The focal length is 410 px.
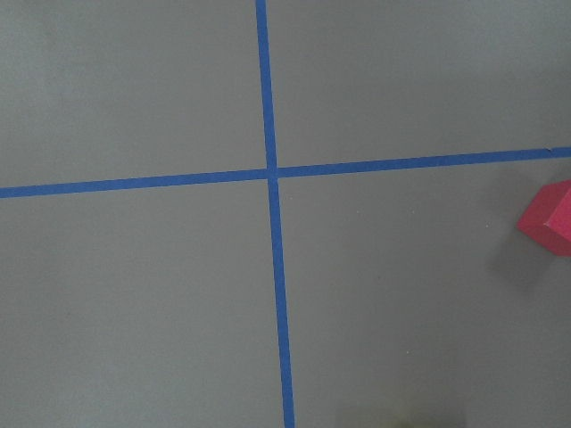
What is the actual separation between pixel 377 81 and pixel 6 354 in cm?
45.2

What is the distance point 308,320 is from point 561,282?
0.803 feet

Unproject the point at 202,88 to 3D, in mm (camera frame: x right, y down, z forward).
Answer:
(-81, -125, 408)

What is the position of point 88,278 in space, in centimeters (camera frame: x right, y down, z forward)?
(-19.2, 6.2, 40.5)

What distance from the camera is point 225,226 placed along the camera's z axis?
0.403 m

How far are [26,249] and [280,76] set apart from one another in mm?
303

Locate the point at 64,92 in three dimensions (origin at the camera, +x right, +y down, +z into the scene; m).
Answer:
(-0.220, -0.123, 0.412)

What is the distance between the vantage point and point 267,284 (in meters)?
0.401

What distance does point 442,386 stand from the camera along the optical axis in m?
0.394

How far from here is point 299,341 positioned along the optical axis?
15.68 inches

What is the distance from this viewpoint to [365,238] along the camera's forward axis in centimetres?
40.0

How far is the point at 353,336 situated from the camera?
0.397 meters

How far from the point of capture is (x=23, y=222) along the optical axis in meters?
0.409

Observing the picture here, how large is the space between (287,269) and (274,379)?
0.347 ft

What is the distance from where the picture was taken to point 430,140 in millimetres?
401

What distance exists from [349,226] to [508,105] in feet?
0.635

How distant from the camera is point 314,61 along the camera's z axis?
0.406 metres

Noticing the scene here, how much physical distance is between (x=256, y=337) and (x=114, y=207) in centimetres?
18.8
